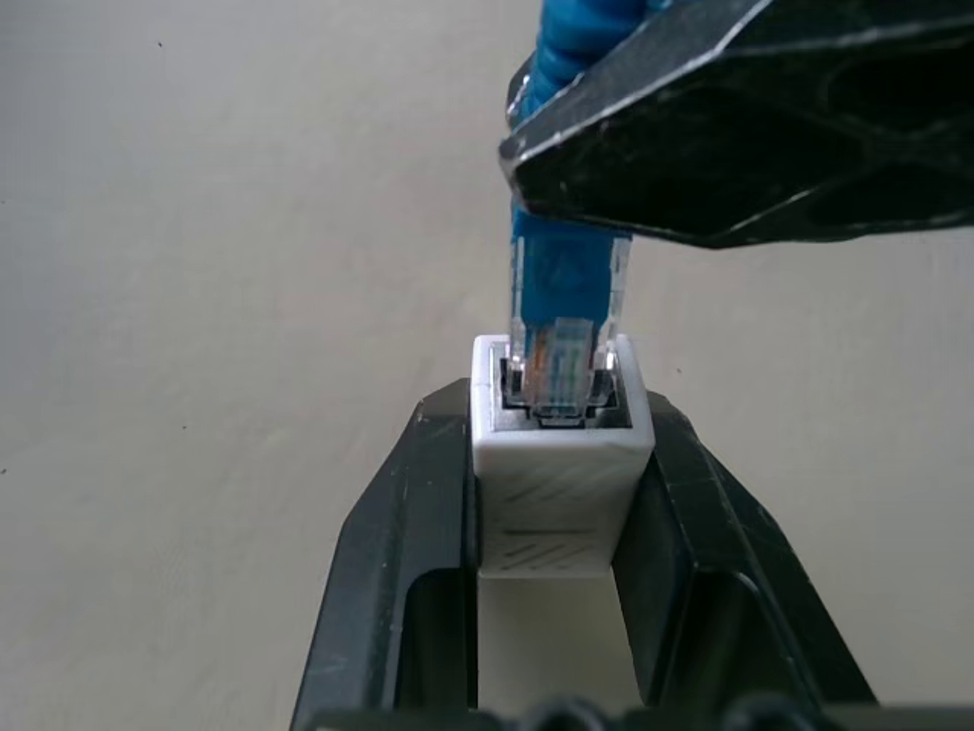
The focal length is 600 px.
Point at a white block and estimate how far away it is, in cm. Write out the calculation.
Position in the image: (556, 486)
Opposite edges: (474, 456), (649, 456)
Size in pixels = 649 - 474 = 175 px
Physical size ~ 2.0 cm
Depth = focal length * physical size / size in pixels = 600 * 2.0 / 175 = 6.9 cm
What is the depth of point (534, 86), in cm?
5.8
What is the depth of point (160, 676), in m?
0.084
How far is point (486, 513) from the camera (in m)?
0.075
